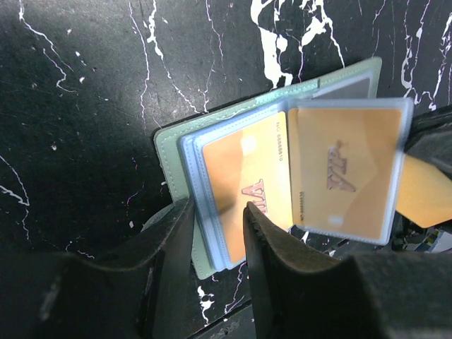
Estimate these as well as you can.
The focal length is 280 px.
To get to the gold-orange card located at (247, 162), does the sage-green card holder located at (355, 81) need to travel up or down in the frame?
Down.
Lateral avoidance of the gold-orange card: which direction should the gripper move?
Left.
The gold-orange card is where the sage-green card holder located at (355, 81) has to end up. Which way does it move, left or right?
Left.
